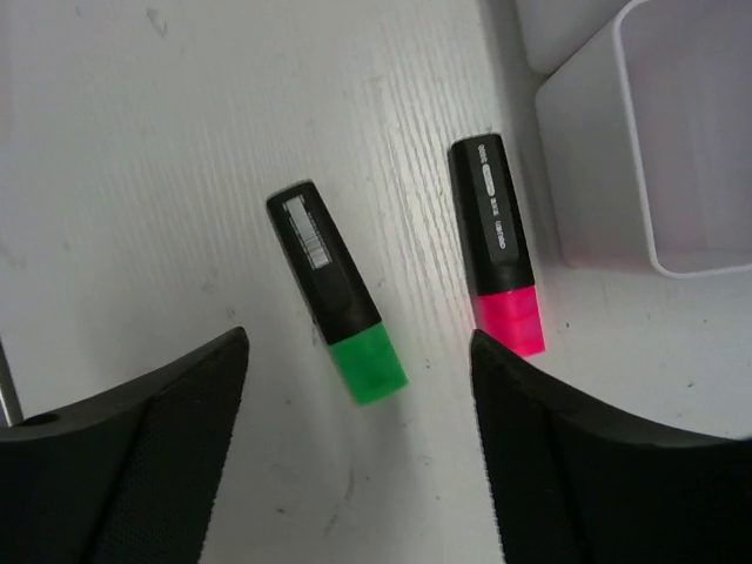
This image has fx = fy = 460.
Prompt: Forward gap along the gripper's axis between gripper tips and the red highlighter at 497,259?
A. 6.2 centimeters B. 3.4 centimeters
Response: A

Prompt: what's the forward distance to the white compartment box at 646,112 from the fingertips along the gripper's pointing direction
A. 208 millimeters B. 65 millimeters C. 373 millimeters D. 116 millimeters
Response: D

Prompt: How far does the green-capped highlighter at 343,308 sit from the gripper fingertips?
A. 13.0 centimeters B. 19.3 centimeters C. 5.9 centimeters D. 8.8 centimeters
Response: C

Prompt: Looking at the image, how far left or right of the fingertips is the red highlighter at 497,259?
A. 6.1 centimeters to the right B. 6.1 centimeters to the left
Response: A

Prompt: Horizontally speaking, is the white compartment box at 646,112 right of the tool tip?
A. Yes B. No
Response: A

